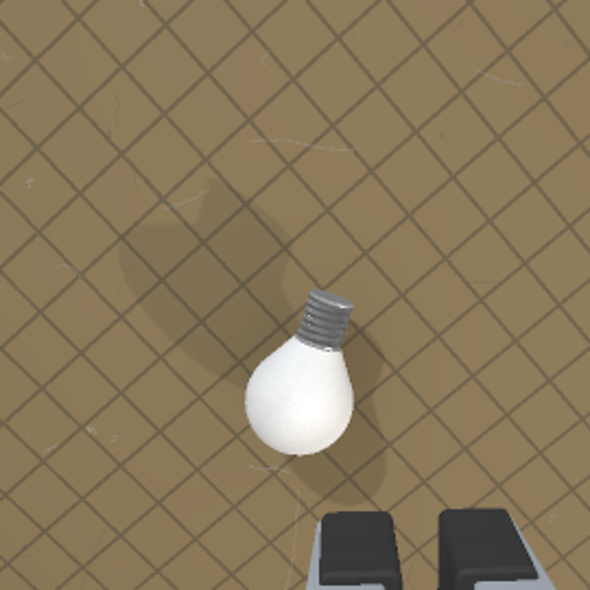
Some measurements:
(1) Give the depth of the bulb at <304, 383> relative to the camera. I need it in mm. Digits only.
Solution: 183
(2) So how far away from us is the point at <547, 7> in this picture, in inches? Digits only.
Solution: 7.4
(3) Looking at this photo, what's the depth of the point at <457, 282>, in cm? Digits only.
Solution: 20.1
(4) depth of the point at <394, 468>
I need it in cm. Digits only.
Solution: 21.2
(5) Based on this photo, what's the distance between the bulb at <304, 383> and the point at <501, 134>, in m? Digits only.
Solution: 0.079
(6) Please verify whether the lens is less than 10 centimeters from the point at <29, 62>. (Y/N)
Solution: N
